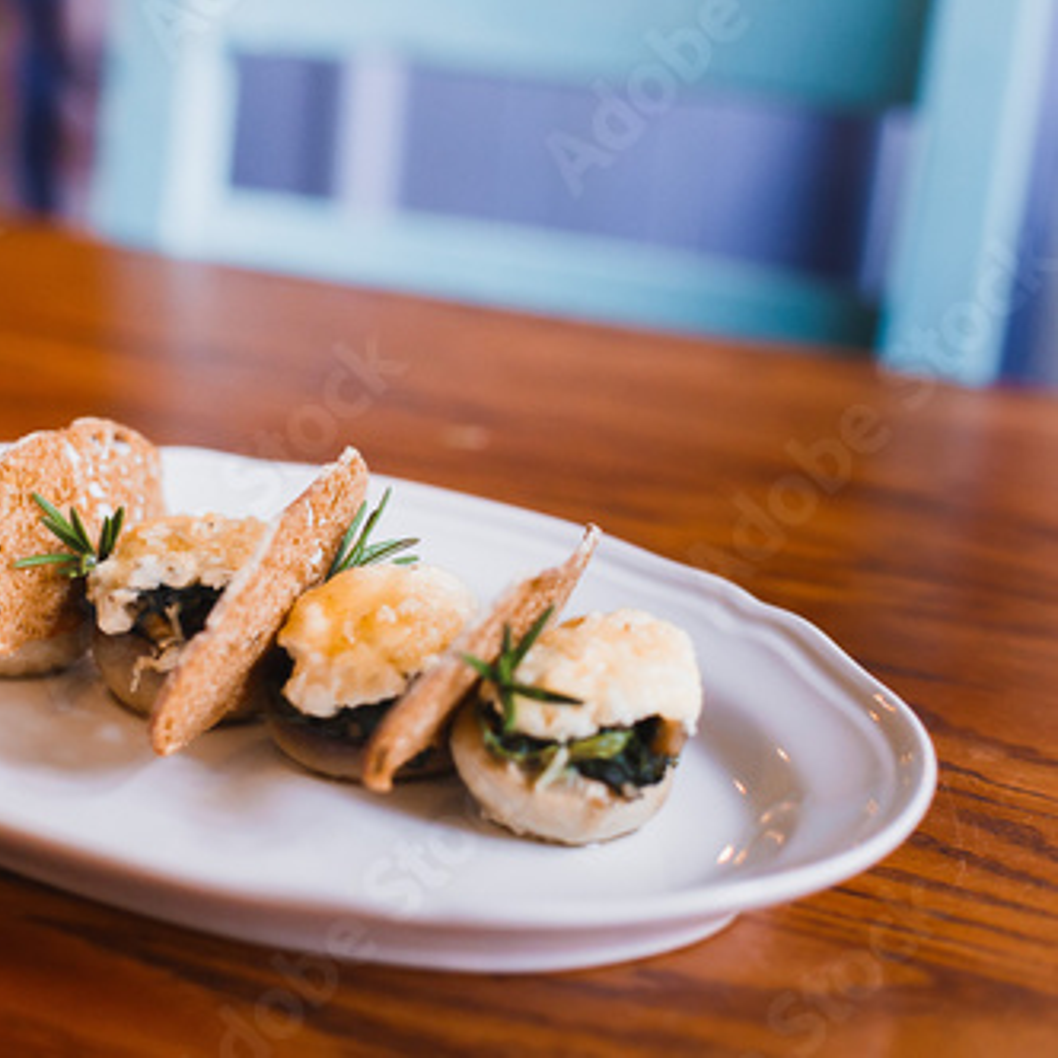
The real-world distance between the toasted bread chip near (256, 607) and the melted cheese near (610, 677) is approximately 0.081 m.
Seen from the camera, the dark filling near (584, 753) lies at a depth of 0.530 m.
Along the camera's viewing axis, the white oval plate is 0.553 m out.
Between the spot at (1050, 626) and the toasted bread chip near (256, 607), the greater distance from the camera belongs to the spot at (1050, 626).
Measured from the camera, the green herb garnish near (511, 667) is 0.536 m away.
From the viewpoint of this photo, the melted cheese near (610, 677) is 0.533 m away.
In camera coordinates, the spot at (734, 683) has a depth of 0.608 m.
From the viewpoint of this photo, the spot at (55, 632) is 0.604 m away.
